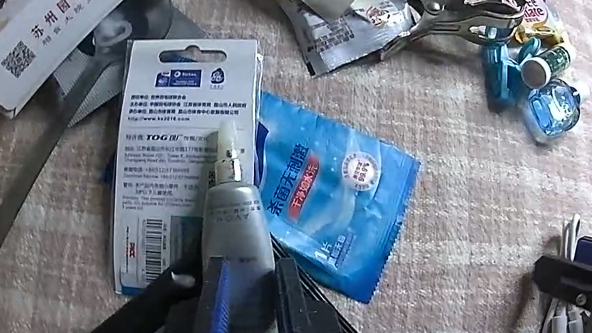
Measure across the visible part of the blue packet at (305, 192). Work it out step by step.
Actual size ≈ 6.2 cm
Edges: (255, 171), (398, 232)
Apparent size = √((398 − 255)² + (232 − 171)²) = 155 px
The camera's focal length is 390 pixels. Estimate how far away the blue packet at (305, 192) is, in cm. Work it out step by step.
Depth = focal length × actual size / apparent size = 390 × 6.2 / 155 = 15.6 cm
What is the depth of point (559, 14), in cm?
18.9
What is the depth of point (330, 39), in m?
0.163
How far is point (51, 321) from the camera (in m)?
0.132
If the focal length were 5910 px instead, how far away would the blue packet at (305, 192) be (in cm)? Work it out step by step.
Depth = focal length × actual size / apparent size = 5910 × 6.2 / 155 = 236.4 cm
